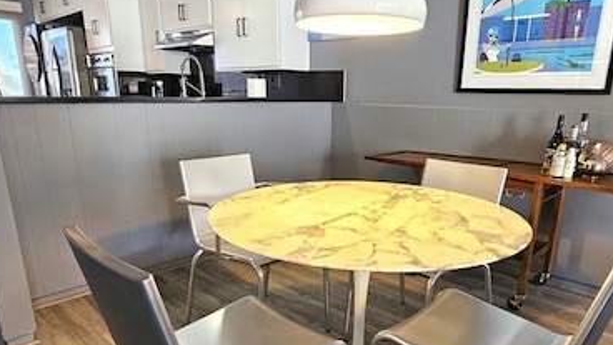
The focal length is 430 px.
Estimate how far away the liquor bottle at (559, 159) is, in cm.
214.6
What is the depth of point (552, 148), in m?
2.273
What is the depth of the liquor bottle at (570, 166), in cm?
213.9
